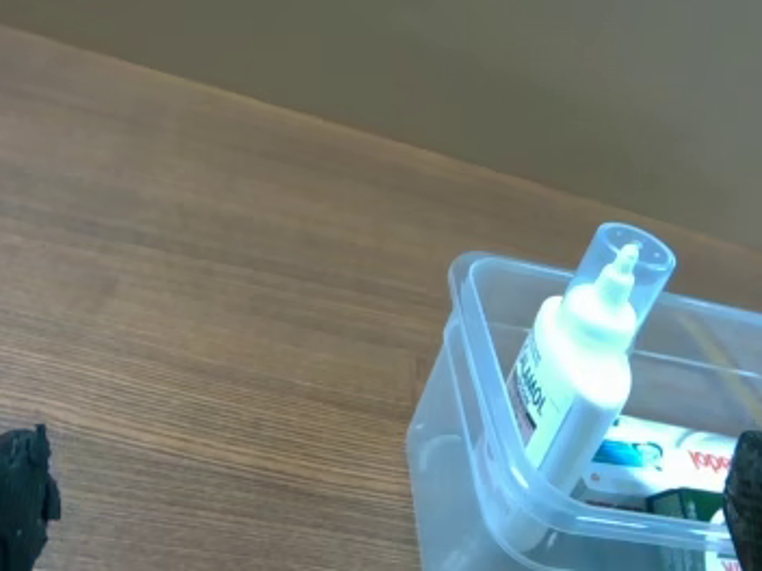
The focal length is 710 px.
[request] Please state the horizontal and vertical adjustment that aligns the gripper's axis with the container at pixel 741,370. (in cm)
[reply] You'd move 17.6 centimeters right and 15.3 centimeters down.
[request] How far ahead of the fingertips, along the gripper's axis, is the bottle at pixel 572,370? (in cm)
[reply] I'd say 12.7 centimeters.
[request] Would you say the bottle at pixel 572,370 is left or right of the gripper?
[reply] It's right for the bottle at pixel 572,370.
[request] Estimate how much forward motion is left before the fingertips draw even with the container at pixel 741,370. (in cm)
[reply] Close to 21.3 centimeters.
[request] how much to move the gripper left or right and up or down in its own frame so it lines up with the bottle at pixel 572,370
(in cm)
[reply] It's 6.3 centimeters right and 8.4 centimeters down.
